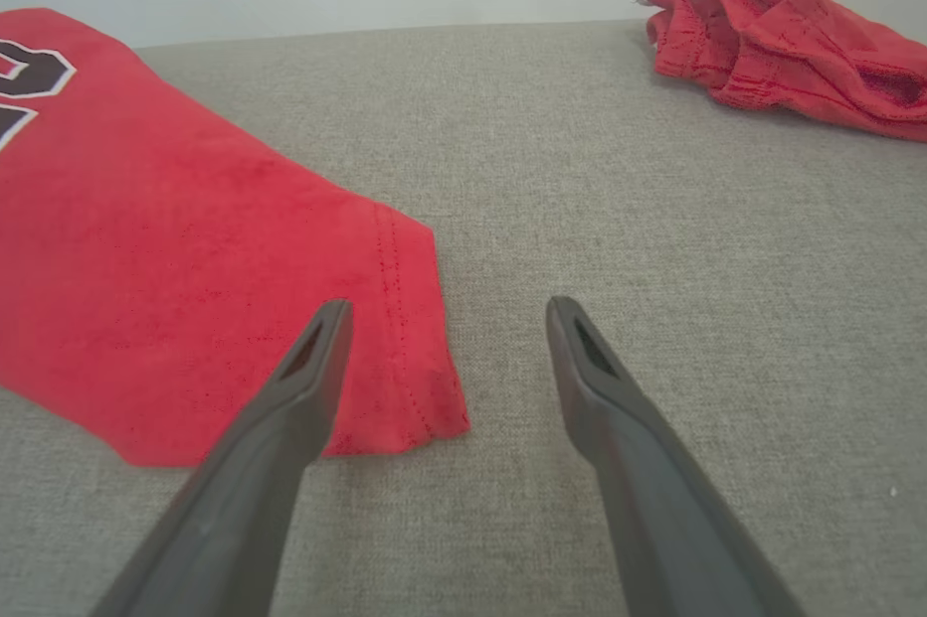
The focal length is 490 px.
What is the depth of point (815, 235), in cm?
17.9
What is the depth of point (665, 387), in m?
0.140
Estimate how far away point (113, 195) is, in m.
0.163
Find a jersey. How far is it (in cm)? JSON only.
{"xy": [78, 281], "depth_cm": 15.0}
